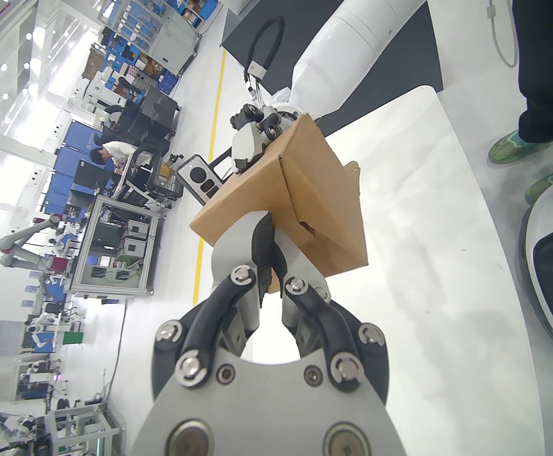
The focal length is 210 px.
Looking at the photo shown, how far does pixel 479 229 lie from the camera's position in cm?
34.2

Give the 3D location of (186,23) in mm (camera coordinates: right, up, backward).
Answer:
(-2023, 5013, -4650)

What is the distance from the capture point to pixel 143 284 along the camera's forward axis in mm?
2698

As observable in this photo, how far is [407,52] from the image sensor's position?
2.835 ft

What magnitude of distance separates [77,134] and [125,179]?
17.664ft

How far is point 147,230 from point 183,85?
12.074 ft

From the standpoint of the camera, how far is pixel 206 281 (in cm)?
199.3

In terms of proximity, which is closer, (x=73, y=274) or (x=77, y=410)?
(x=73, y=274)

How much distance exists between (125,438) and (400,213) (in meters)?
3.95

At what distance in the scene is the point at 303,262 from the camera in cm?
9.8

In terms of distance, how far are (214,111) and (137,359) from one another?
3.55 metres

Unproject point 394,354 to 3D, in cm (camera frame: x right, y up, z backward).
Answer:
(24.0, -24.0, -38.4)

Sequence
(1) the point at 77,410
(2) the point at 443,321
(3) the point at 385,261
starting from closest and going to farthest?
1. (2) the point at 443,321
2. (3) the point at 385,261
3. (1) the point at 77,410

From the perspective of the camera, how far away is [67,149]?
5.65 metres

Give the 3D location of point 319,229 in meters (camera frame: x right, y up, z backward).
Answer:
(0.028, 0.001, -0.115)

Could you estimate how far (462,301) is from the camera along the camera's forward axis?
33.5 centimetres

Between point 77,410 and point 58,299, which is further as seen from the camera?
point 58,299

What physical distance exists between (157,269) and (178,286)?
737 mm

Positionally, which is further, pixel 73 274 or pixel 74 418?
pixel 74 418

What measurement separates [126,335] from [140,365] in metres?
0.75

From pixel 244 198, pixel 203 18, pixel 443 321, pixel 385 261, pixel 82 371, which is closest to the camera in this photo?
pixel 244 198

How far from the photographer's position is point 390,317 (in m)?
0.41

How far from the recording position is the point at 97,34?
5.14m
